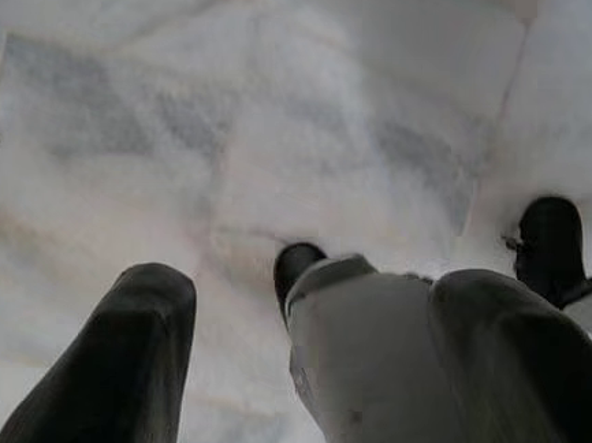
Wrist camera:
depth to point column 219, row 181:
61.9 cm
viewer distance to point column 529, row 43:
62.7 cm
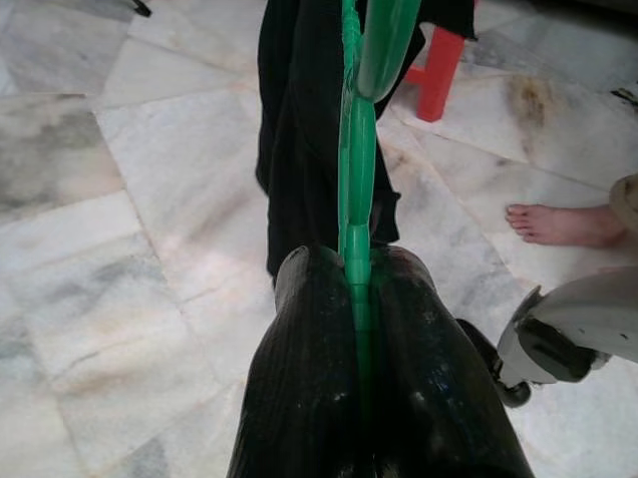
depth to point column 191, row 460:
74.3 cm
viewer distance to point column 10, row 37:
104.7 cm
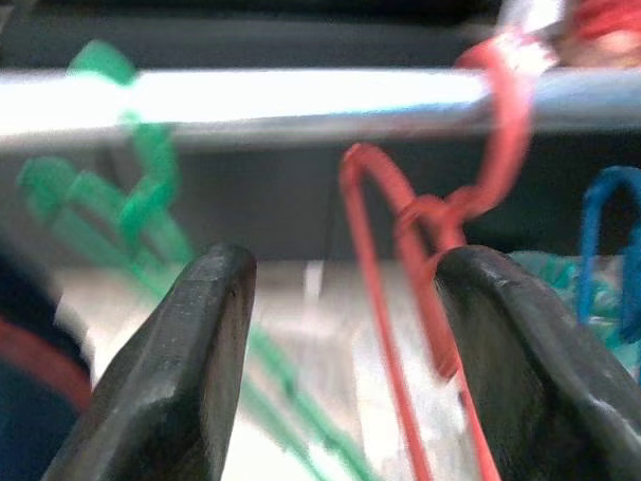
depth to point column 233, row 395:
7.7 cm
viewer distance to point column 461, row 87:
13.4 cm
